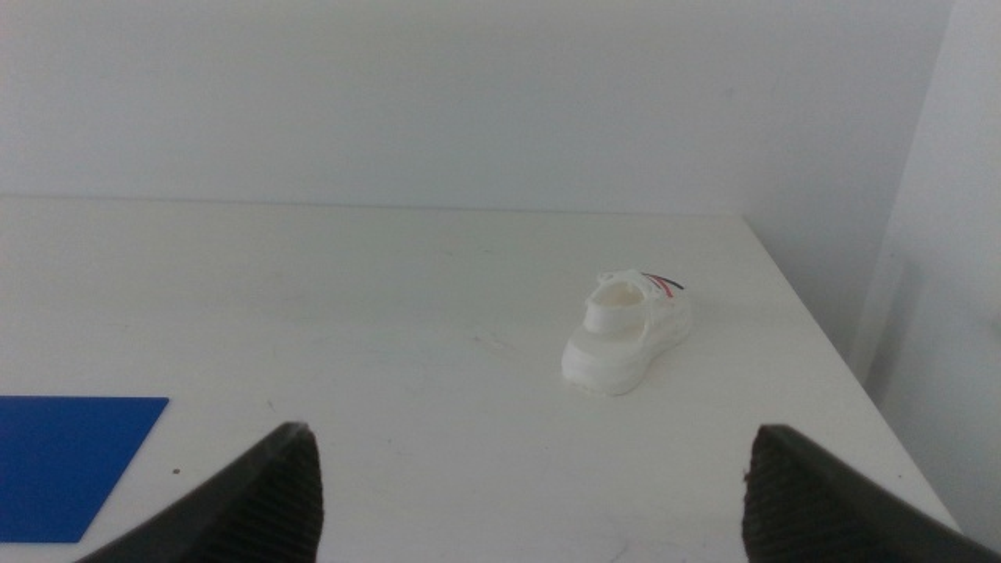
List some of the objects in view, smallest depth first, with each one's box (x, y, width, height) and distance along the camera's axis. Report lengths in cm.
blue mat: [0, 397, 167, 146]; 34.4 cm
white shoe: [561, 269, 130, 127]; 42.4 cm

